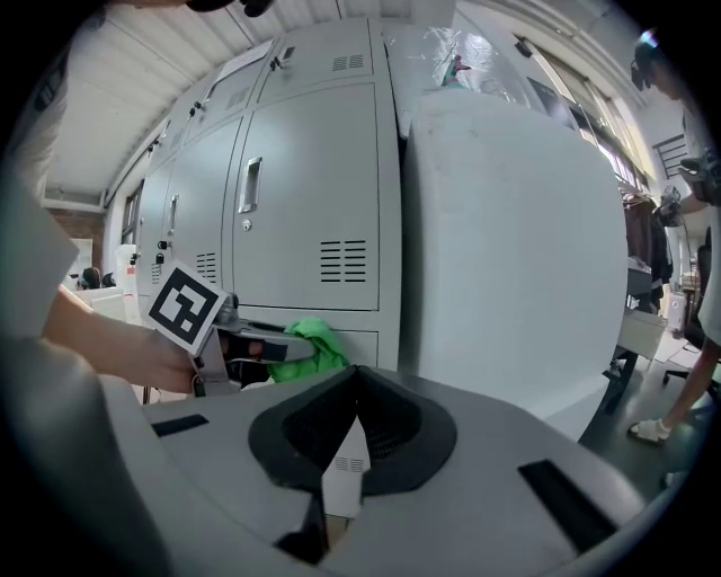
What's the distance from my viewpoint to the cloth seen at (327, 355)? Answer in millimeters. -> Roughly 209 mm.
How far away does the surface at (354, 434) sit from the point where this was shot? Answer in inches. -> It's 10.6 in away.
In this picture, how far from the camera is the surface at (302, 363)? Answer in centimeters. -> Maybe 19.4 cm.
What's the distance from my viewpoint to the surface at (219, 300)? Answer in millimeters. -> It's roughly 126 mm from the lens.
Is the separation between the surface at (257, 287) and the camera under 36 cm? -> Yes.
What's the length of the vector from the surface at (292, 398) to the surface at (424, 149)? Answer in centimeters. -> They're about 29.6 cm apart.
